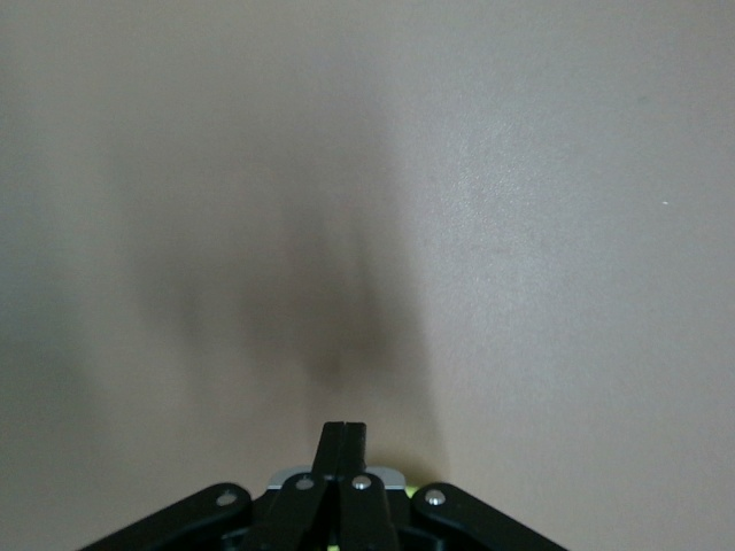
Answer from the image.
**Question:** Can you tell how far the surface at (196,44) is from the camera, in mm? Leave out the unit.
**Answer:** 184

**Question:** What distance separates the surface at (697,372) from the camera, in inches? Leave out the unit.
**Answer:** 8

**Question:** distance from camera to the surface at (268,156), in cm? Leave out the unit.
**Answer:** 19

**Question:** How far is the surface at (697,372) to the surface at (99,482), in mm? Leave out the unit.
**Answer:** 282

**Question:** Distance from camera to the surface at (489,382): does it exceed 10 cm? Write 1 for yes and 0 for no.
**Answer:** 1

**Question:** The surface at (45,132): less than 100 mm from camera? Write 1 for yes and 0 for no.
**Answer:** 0

